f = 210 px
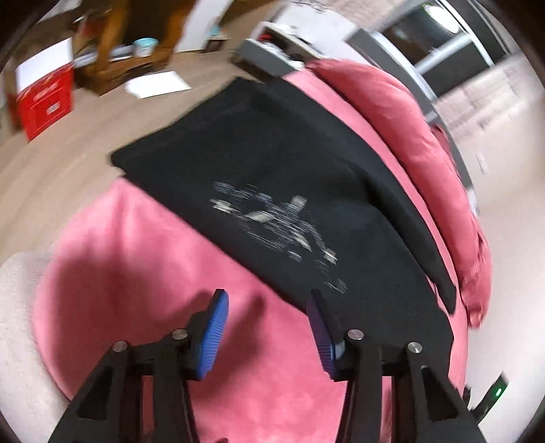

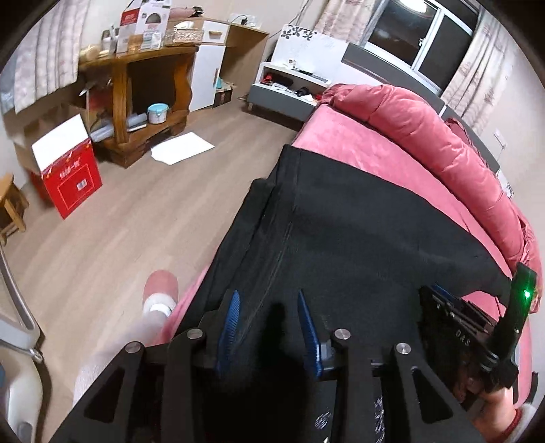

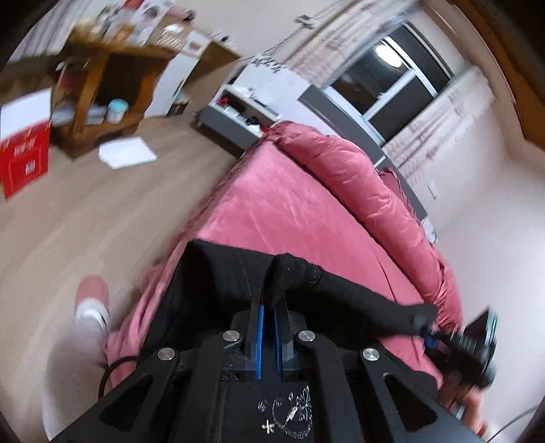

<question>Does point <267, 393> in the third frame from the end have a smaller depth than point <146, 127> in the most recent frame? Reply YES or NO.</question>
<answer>YES</answer>
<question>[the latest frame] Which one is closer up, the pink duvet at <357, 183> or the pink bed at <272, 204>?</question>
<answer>pink bed</answer>
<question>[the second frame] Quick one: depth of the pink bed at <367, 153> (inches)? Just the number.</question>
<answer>16</answer>
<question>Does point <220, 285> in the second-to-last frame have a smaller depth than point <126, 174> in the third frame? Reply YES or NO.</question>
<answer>YES</answer>
